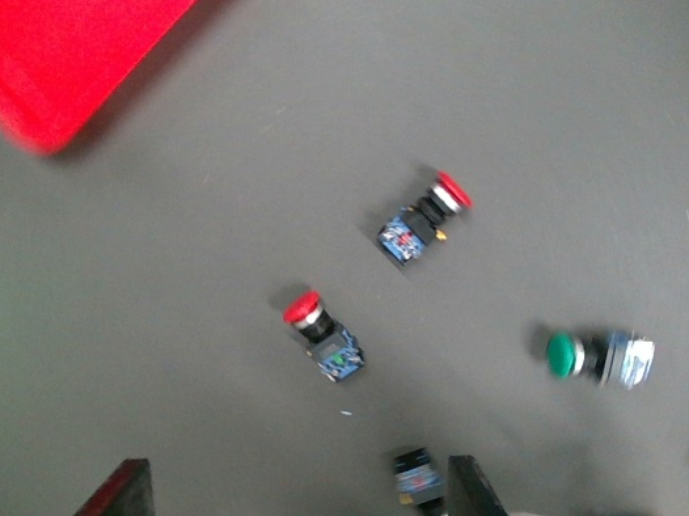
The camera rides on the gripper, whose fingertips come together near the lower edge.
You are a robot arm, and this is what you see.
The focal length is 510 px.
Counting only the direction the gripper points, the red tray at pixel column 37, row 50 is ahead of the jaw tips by 27.9 centimeters.
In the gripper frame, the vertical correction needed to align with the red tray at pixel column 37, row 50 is 24.7 centimeters up.
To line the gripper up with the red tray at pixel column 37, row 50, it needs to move 23.9 centimeters left.
